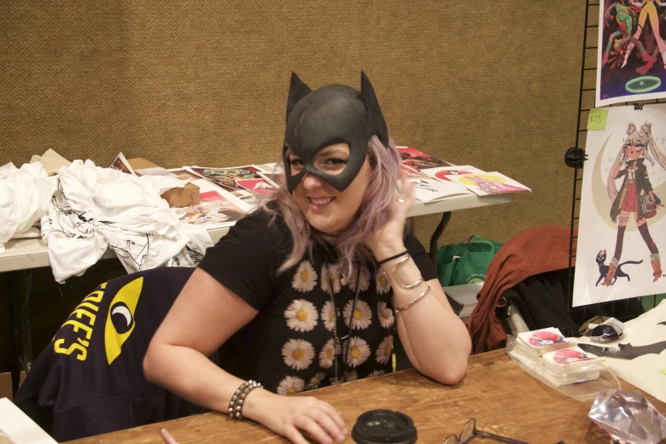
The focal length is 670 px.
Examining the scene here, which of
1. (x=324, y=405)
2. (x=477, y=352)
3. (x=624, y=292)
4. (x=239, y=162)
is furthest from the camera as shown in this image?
(x=239, y=162)

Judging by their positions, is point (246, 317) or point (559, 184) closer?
point (246, 317)

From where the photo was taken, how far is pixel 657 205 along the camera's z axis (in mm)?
1448

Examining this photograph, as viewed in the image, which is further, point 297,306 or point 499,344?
point 499,344

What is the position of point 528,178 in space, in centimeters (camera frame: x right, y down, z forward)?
(97, -21, 332)

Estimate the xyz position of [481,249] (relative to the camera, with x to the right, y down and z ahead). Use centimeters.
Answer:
(65, 12, 294)

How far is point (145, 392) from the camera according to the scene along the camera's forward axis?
127cm

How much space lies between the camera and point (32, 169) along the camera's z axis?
1969 millimetres

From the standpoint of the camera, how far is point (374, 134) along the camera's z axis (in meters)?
1.28

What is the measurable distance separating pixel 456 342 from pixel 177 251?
884 millimetres

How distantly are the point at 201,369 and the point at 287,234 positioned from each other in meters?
0.31

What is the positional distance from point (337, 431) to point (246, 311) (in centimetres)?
36

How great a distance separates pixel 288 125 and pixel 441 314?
18.3 inches

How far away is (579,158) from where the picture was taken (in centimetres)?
134

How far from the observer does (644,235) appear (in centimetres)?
145

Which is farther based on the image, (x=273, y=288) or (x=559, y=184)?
(x=559, y=184)

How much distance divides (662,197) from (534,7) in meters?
1.87

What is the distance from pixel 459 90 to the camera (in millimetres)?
3026

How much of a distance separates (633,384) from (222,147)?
1.81 metres

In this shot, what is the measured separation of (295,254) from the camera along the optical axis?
4.24 feet

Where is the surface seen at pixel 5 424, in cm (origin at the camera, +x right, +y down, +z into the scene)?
(-48, 30, 98)

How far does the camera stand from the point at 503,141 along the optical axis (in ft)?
10.5

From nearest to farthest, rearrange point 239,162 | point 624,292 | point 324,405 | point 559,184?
1. point 324,405
2. point 624,292
3. point 239,162
4. point 559,184
